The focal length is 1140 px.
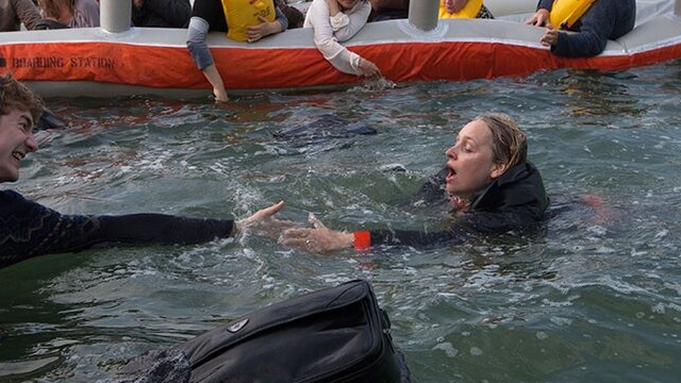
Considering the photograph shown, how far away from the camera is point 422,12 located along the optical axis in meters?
10.0

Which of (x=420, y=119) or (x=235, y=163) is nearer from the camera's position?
(x=235, y=163)

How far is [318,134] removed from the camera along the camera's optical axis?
779cm

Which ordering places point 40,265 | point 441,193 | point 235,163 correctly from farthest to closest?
point 235,163, point 441,193, point 40,265

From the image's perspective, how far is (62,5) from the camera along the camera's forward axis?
1005cm

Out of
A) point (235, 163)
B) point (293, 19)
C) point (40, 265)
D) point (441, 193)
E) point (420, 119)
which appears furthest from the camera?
point (293, 19)

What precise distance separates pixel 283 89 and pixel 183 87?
0.87 metres

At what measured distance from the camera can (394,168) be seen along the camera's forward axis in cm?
695

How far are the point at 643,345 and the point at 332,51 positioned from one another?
19.2ft

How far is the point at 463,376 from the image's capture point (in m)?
3.90

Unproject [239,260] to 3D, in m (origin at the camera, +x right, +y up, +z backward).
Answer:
(-0.44, -0.30, -5.00)

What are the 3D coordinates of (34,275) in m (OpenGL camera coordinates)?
(-1.27, -0.35, -4.69)

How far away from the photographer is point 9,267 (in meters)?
4.58

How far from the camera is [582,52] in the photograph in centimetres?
1036

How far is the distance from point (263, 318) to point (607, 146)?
482 centimetres

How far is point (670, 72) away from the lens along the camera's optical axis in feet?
33.8

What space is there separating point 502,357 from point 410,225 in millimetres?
1894

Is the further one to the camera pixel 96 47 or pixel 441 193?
pixel 96 47

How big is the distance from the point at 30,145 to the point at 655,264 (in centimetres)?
280

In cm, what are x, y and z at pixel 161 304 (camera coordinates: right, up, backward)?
(-72, -45, -453)

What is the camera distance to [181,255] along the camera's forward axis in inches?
195

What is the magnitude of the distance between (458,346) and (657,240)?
1.72m

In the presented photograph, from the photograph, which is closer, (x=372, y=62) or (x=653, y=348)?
(x=653, y=348)
